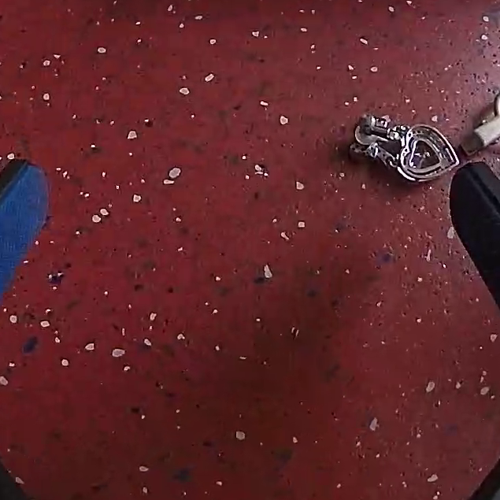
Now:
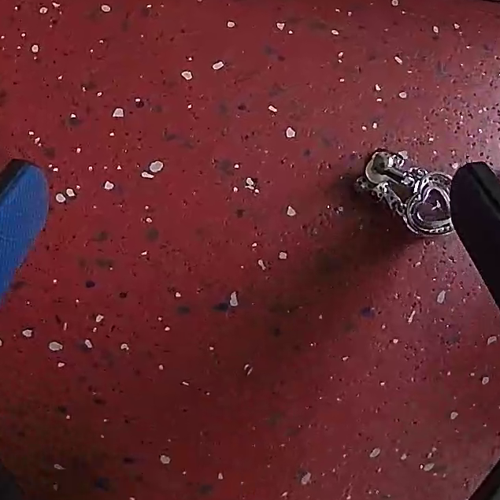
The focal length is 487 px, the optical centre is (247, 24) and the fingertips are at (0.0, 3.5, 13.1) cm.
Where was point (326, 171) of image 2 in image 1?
[322, 146]
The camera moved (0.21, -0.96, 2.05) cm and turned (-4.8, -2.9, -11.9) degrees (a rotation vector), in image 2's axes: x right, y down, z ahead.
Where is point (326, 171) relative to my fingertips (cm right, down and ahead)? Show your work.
Same point in image 1: (322, 146)
Lens distortion: small
With the camera's turn undone = (322, 146) rotated by (4.8, 2.9, 11.9) degrees = (323, 120)
Shift in y = 120 - 171 = -51 px
Pixels from centre = 120 - 24 = 96 px
Depth = (focal length · move down - pixels from centre · move ahead) / shift = (487 · (-0.96) - 96 · 2.05) / (-51) = (-467.52 - 196.8) / (-51) = -664.32 / (-51) = 13.0 cm
Right of the camera ≈ 2.2 cm
Down from the camera ≈ 4.1 cm
Offset = (right, down, depth) - fingertips = (2.2, 4.1, 13.0) - (0.0, 3.5, 13.1) = (2.2, 0.6, -0.1) cm
Would closing now pinch that exact spot? maybe
